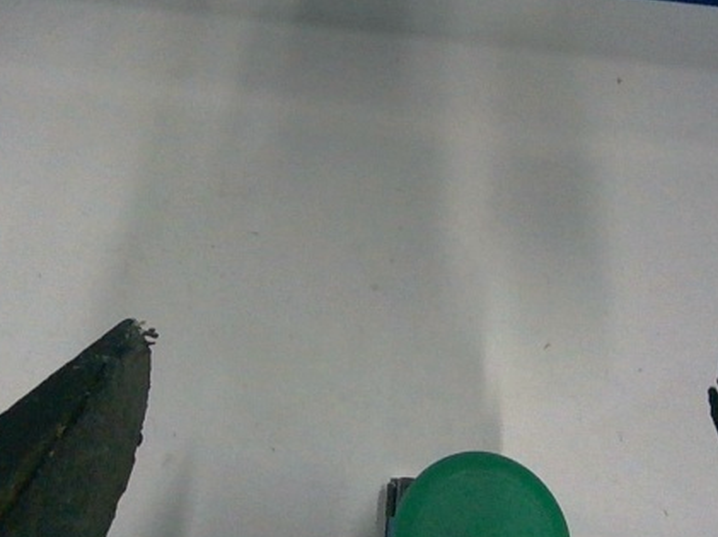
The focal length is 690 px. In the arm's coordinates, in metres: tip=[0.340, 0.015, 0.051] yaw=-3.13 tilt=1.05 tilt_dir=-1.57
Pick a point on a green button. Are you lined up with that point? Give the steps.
Green button: pixel (483, 519)
Going straight down, the gripper lands at: (392, 468)
Gap right in the image ≈ 0.015 m
Gap up in the image ≈ -0.020 m
Image right, in the arm's axes = (cos(yaw), sin(yaw)) = (cos(-3.13), sin(-3.13)) = (-1.000, -0.012)
Image up, in the arm's axes = (-sin(yaw), cos(yaw)) = (0.012, -1.000)
Move = gap right · image right + gap up · image up = 0.015 · (-1.000, -0.012) + (-0.020) · (0.012, -1.000) = (-0.015, 0.020) m
Goal = tip + move = (0.340, 0.015) + (-0.015, 0.020) = (0.325, 0.035) m
Distance to move = √((-0.015)² + 0.020²) = 0.025 m
Lined up (within 0.02 m)? 0.025 ≥ 0.02, so no
